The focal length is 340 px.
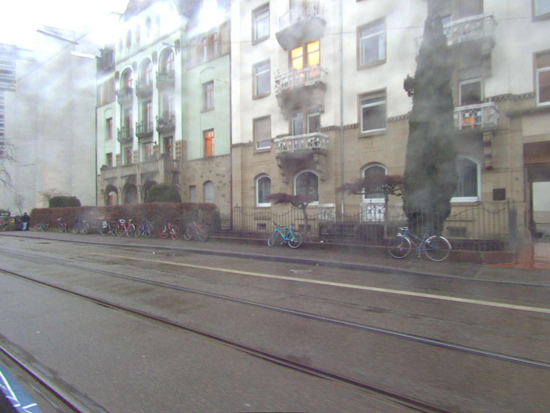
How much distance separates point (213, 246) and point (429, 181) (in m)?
8.82

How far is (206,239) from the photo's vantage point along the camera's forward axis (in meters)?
16.0

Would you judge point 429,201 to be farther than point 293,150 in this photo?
No

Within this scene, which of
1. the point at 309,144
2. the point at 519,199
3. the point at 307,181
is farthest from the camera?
the point at 307,181

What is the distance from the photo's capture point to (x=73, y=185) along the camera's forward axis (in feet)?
131

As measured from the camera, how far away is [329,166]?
18525 mm

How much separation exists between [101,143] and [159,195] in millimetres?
19151

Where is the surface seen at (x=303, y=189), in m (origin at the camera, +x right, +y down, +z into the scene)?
(1.73, -1.02, 20.77)

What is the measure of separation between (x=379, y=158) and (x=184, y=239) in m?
10.5

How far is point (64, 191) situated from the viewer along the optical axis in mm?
45677

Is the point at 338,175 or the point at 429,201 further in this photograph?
the point at 338,175

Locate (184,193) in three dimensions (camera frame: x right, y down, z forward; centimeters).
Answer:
(-696, -97, 2628)

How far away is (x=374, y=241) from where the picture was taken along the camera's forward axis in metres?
13.2

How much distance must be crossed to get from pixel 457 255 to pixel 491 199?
603 centimetres

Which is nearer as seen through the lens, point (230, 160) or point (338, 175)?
point (338, 175)

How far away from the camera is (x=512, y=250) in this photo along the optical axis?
9.60 meters

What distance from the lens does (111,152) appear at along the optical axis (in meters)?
34.1

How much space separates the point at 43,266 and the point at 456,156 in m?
12.9

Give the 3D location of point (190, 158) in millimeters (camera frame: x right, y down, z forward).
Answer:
(-6479, -3562, 26299)

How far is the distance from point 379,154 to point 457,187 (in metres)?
7.08

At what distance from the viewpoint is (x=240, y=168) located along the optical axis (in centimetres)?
2282

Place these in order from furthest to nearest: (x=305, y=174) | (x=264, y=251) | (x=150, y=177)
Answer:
(x=150, y=177)
(x=305, y=174)
(x=264, y=251)

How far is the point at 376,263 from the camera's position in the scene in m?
9.93
